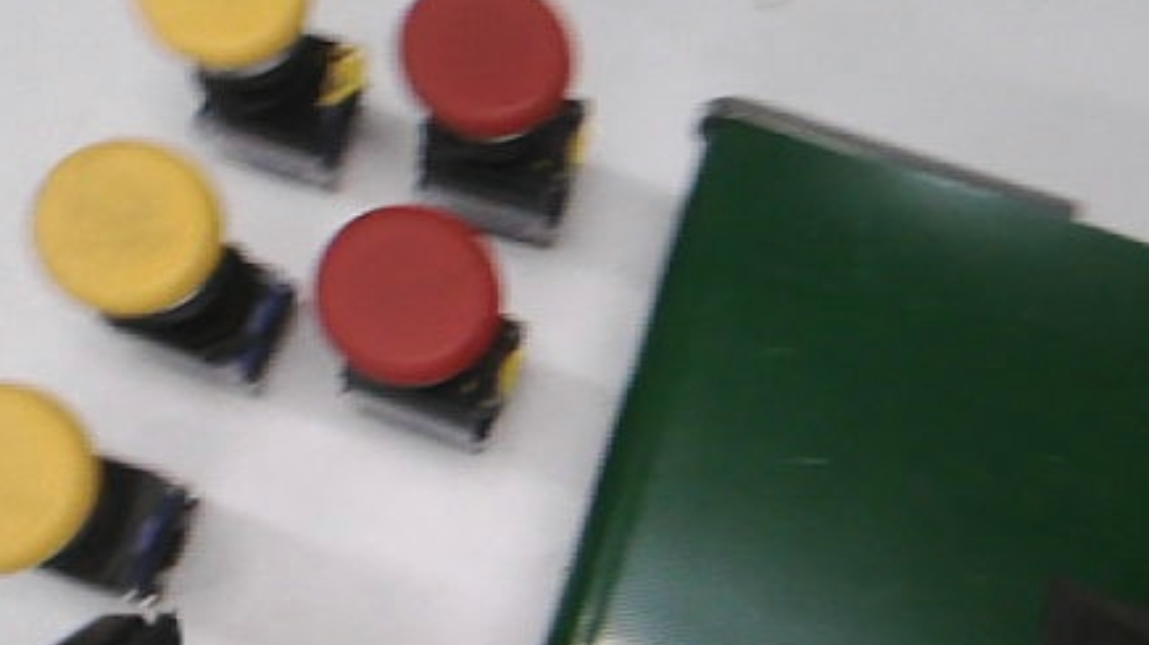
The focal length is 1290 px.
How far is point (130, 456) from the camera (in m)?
0.320
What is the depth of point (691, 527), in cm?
25.5
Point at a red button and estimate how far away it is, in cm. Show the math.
Pixel: (486, 46)
Edge pixels: (401, 56), (570, 56)
Size in pixels = 570 − 401 = 169 px
Real size ≈ 3.5 cm
Depth = focal length × real size ÷ size in pixels = 1290 × 3.5 ÷ 169 = 26.7 cm
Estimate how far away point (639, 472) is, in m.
0.257
